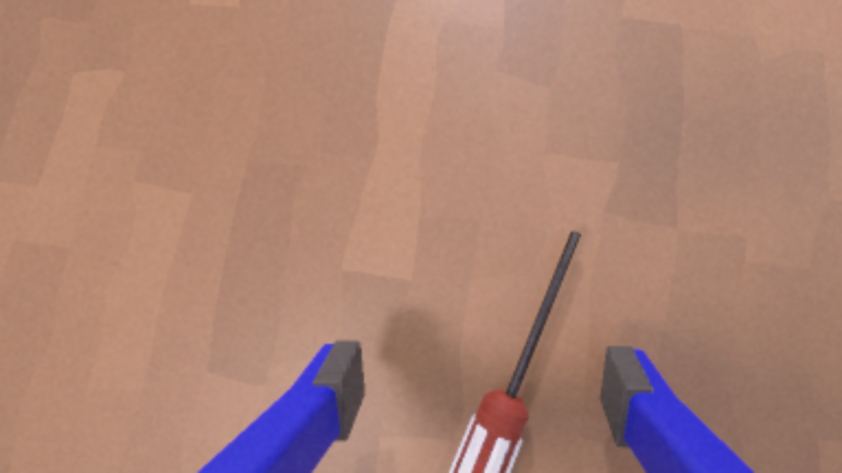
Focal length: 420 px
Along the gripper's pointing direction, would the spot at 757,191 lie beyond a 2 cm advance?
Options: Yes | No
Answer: Yes
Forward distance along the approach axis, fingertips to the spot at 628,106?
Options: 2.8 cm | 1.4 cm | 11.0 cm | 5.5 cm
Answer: 5.5 cm
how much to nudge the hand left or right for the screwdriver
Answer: 0.3 cm to the right
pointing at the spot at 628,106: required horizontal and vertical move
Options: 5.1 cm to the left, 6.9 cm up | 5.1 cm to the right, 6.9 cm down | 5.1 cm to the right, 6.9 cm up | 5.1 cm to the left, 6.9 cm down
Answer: 5.1 cm to the right, 6.9 cm up
